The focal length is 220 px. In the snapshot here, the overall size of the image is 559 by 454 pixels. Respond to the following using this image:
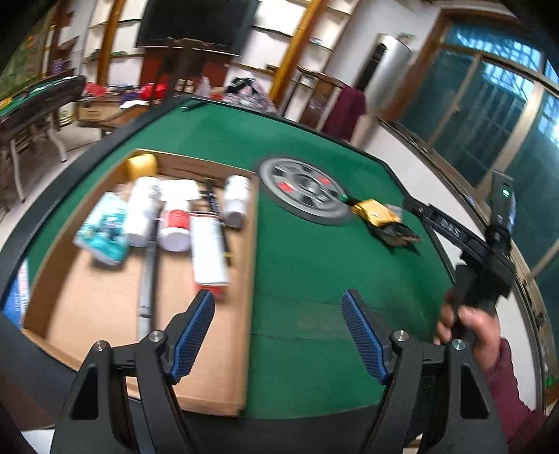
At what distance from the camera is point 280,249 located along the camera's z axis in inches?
11.52

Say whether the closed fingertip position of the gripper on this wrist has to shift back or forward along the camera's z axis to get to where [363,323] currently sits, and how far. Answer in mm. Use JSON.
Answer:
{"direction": "back", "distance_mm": 45}

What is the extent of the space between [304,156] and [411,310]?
1.455 ft

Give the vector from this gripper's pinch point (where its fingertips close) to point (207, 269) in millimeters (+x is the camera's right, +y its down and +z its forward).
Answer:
(-68, -3, 63)

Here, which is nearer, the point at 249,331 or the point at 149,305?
the point at 149,305

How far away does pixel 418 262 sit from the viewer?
40.8cm

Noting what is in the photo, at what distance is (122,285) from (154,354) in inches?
6.26

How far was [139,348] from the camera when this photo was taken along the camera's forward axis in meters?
0.061

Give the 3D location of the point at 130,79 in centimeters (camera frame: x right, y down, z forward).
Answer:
(-179.9, -188.5, 160.9)

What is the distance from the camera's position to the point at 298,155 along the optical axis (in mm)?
534

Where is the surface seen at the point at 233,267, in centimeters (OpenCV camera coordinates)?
(-5.2, 3.7, 24.0)

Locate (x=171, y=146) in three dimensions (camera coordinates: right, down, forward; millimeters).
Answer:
(-218, -180, 372)

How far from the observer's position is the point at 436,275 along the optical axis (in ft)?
1.331

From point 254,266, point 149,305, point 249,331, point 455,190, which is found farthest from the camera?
point 455,190

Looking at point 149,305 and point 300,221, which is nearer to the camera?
point 149,305

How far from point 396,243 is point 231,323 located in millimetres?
355

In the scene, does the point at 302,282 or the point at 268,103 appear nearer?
the point at 302,282

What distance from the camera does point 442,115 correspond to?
3.993 ft

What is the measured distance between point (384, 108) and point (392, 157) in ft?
2.038

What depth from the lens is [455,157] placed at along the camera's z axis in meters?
1.179

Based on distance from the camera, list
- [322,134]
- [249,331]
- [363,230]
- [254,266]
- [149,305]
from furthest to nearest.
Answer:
[322,134] > [363,230] > [254,266] > [249,331] > [149,305]

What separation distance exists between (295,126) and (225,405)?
2.651 ft

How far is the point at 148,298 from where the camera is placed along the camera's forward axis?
165 millimetres

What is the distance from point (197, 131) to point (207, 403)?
52.5 cm

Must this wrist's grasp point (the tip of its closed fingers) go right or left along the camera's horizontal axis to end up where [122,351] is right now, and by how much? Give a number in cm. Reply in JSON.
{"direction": "left", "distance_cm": 6.5}

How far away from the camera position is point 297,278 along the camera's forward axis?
10.57 inches

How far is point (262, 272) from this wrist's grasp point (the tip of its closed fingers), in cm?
12.7
